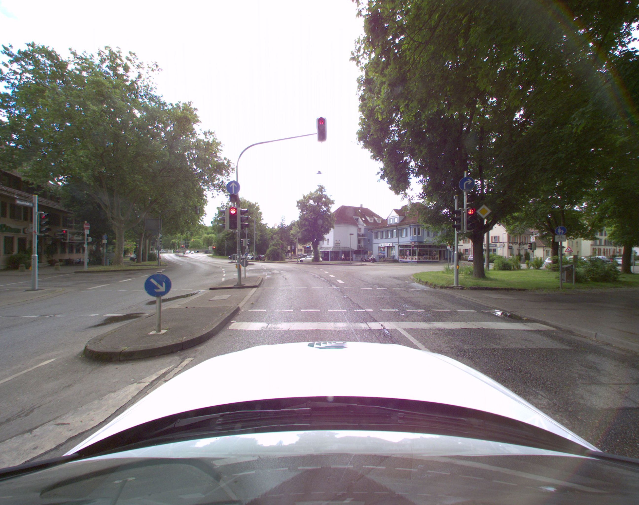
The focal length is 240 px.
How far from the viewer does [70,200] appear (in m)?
26.0

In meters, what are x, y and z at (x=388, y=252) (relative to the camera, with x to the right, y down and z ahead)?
(13.58, 0.32, 50.47)

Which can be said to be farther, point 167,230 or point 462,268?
point 167,230

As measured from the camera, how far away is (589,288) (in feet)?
36.7

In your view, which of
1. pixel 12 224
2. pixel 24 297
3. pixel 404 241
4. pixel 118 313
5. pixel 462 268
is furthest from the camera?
pixel 404 241

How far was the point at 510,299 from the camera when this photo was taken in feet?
26.5

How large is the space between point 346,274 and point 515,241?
50874 millimetres

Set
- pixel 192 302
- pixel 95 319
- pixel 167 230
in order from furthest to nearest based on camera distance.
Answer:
pixel 167 230
pixel 192 302
pixel 95 319

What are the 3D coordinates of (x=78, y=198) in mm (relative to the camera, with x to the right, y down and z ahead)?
(-24212, -5130, 23538)

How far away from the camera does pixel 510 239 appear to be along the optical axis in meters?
49.6

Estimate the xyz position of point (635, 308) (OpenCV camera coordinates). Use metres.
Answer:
(8.90, 1.62, 6.83)

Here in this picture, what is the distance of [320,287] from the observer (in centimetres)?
1024

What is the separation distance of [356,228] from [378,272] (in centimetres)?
3947

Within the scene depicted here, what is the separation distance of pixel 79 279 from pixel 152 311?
1425 cm

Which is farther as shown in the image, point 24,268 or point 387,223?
point 387,223

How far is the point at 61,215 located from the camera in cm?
2868

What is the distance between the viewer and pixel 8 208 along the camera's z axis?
21.1 metres

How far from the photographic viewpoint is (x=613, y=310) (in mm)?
6451

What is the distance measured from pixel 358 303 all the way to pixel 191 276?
45.0ft

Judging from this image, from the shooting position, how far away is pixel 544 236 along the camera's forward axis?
77.7 ft

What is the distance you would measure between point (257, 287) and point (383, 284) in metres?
5.93

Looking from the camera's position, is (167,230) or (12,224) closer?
(12,224)

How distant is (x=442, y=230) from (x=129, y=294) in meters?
18.0
